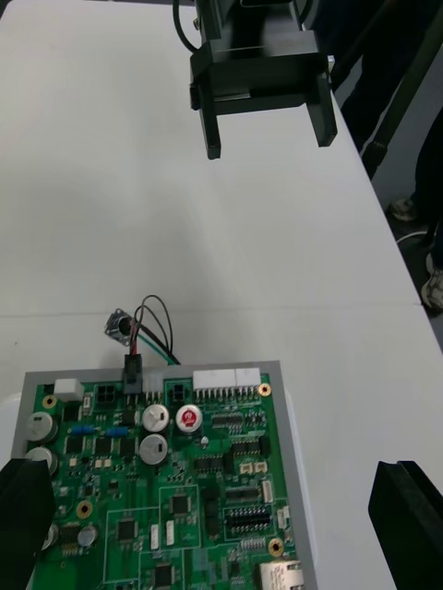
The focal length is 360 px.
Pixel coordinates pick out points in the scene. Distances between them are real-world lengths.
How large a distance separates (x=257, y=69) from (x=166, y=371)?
26.2 cm

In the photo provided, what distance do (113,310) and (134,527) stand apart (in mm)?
278

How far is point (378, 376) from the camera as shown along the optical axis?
0.443 metres

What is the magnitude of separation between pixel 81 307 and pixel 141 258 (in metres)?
0.105

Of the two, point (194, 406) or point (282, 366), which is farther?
point (282, 366)

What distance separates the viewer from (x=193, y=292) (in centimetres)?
48.3

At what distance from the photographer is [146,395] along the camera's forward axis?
0.861 ft

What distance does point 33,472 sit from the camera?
0.088 metres

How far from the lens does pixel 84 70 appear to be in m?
0.734

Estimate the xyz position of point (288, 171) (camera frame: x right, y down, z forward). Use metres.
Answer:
(0.125, -0.217, 0.626)

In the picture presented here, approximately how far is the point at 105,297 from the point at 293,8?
364 mm

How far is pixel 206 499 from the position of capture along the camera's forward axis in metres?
0.236

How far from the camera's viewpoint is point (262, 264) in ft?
1.696

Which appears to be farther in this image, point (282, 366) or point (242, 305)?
point (242, 305)

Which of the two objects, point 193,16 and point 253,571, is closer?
point 253,571

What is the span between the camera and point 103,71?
0.737m

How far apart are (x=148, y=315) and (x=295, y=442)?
0.229 metres

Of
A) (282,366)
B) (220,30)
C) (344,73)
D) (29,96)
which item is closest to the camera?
(220,30)

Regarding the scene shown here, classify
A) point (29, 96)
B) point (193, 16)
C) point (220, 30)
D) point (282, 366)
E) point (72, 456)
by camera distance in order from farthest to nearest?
point (193, 16), point (29, 96), point (282, 366), point (220, 30), point (72, 456)

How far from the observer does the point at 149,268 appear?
49.7 cm

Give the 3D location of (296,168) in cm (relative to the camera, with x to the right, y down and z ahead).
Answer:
(14.0, -22.3, 63.1)

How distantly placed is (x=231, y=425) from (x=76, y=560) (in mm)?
124

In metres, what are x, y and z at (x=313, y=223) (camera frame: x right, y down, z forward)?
(0.151, -0.113, 0.566)
